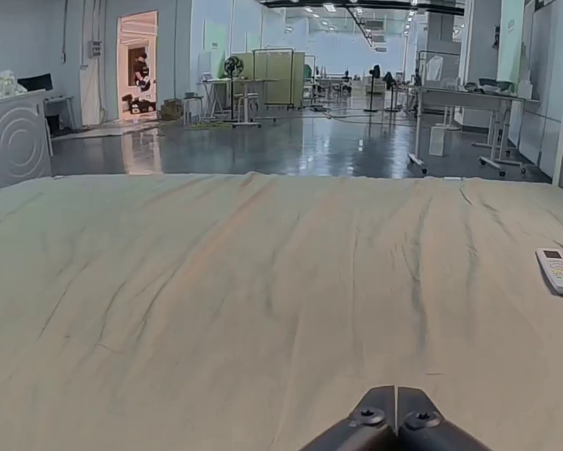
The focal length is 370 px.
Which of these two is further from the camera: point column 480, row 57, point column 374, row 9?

Point column 374, row 9.

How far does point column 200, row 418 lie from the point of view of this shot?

31.3 cm.

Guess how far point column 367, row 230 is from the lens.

67.5 cm.

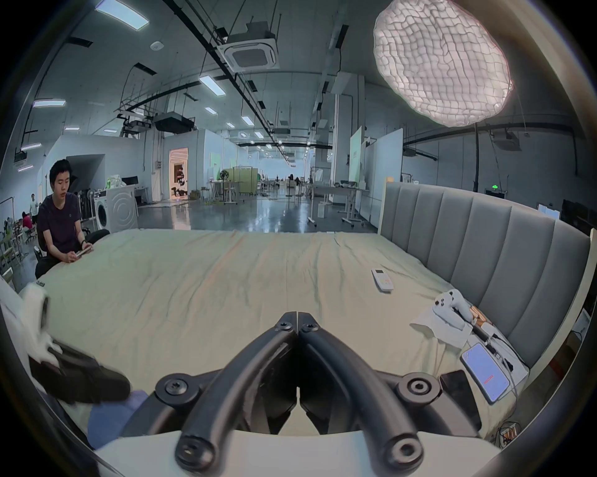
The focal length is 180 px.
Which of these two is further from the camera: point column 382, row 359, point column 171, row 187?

Point column 171, row 187.

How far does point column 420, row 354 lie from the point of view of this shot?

26.4 cm.

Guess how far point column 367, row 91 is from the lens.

456.4 cm.

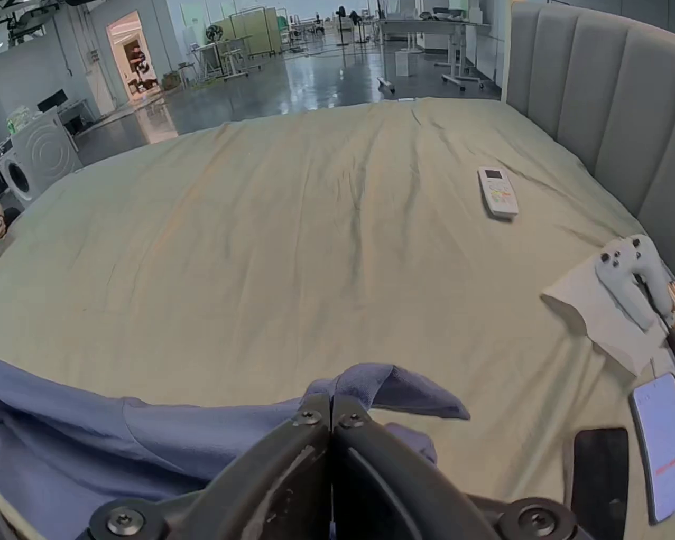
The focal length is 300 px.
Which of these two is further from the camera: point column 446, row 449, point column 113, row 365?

Point column 113, row 365.

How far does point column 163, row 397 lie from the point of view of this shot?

27.8 cm.

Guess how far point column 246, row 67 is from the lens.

453.7 cm.

